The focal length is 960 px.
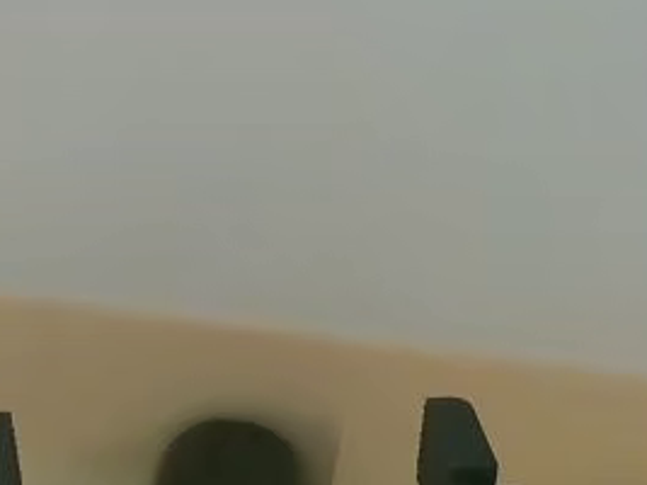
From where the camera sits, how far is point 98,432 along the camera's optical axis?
1.049ft

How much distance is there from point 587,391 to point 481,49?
120 mm

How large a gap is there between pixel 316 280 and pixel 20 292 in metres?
0.097

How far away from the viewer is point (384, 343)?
0.311m

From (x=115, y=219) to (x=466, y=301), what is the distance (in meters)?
0.115

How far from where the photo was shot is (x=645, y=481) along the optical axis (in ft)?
1.088

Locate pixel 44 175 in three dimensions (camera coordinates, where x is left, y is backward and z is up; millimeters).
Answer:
(86, -287, 21)

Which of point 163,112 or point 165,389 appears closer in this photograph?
point 163,112

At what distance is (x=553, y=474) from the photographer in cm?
33.2

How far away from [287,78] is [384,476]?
14.3cm

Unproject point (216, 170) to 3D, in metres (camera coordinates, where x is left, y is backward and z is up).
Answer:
(0.033, -0.286, 0.022)

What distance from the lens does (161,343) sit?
0.996 feet

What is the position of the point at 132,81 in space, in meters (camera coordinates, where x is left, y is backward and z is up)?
(0.055, -0.270, 0.046)

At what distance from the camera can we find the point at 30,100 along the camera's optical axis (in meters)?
0.273

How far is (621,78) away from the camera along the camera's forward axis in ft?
0.877

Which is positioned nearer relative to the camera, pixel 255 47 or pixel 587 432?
pixel 255 47

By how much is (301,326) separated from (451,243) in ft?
0.181

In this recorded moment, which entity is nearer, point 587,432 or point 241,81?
point 241,81

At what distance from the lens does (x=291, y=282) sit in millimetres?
308

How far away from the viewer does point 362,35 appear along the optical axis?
262 millimetres
